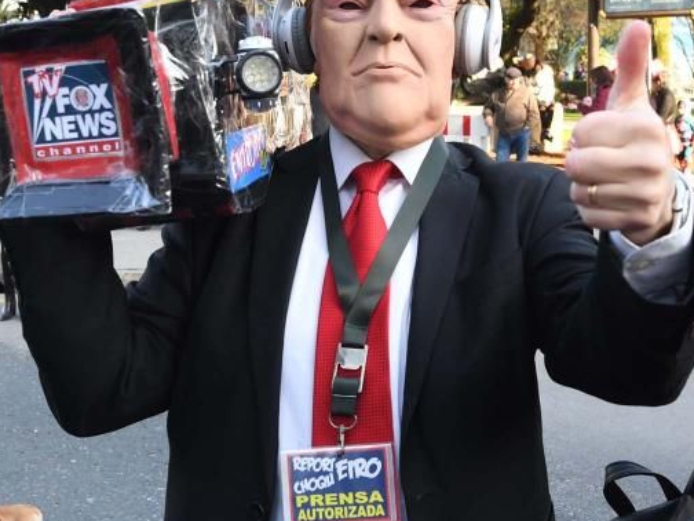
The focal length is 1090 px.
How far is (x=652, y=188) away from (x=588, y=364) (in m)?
0.33

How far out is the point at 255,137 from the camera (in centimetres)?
156

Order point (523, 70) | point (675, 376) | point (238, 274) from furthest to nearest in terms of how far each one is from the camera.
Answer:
point (523, 70) > point (238, 274) > point (675, 376)

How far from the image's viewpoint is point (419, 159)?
1634 mm

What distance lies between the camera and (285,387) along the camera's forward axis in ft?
5.09

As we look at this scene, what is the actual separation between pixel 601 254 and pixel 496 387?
11.9 inches

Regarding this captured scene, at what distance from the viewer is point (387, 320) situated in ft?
5.04

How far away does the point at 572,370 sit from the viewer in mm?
1472

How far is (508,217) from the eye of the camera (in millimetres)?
1581

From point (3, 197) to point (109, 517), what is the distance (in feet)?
11.2

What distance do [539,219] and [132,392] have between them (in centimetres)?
63

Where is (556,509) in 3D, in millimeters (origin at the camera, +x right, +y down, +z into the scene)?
(857, 1015, 4396)

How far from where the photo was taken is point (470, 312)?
5.00 ft

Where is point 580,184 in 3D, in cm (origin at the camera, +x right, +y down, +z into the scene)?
(27, -9, 122)

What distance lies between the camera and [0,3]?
2249 centimetres

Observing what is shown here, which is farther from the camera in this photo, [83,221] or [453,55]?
[453,55]

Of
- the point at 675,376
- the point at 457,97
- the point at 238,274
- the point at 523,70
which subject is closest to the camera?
the point at 675,376

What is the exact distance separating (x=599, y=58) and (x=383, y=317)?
13177mm

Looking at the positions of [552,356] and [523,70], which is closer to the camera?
[552,356]

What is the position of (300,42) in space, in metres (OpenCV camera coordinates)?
(-0.07, -0.32, 1.63)

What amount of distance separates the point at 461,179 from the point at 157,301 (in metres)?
0.49

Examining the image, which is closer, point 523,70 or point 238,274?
point 238,274

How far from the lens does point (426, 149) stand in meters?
1.65
